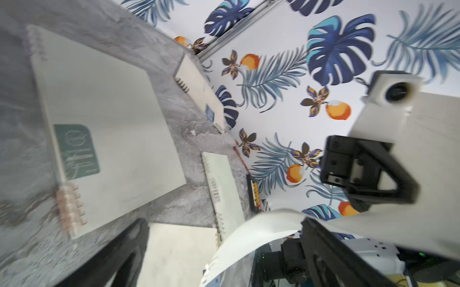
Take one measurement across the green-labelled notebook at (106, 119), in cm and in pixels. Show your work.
True size ≈ 19.3 cm
Edge pixels: (53, 132), (159, 107)
Size in pixels = sqrt((159 - 53)^2 + (132 - 107)^2) = 109 px
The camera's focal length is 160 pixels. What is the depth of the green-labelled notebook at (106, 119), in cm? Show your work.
Depth = focal length * true size / size in pixels = 160 * 19.3 / 109 = 28.3 cm
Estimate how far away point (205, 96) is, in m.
0.640
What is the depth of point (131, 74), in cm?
34.2
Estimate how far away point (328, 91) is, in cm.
63.8
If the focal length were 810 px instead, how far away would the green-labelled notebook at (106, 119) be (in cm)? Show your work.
Depth = focal length * true size / size in pixels = 810 * 19.3 / 109 = 143.4 cm
